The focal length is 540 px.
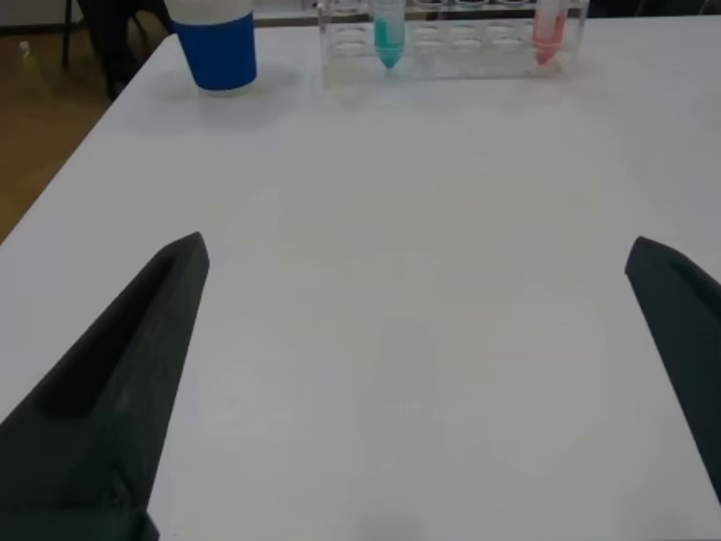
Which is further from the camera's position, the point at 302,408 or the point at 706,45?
the point at 706,45

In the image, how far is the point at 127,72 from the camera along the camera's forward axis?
206.2cm

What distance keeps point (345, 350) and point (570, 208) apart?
18.8cm

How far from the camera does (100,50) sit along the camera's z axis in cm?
200.0

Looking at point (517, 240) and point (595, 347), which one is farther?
point (517, 240)

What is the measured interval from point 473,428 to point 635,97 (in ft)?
1.240

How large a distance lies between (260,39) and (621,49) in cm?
38.8

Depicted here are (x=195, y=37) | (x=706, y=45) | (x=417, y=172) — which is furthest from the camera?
(x=706, y=45)

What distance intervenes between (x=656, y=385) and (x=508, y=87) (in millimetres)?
329

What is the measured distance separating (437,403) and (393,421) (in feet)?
0.075

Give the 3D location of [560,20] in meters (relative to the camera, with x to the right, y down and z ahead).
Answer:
(0.181, -0.225, 0.479)

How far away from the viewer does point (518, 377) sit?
0.863ft

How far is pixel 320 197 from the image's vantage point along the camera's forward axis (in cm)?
38.0

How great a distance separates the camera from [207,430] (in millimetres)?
250

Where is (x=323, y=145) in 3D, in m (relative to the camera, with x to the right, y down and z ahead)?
(-0.029, -0.099, 0.430)

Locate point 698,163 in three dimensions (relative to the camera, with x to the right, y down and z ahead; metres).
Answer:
(0.252, -0.079, 0.391)

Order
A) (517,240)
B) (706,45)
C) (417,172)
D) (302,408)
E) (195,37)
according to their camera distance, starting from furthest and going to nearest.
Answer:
(706,45)
(195,37)
(417,172)
(517,240)
(302,408)

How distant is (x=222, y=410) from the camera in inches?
10.13

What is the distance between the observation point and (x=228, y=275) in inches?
12.81

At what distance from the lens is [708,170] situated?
38.5cm

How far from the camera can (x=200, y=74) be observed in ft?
1.601

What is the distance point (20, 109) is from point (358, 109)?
2.210m

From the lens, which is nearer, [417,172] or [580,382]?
[580,382]
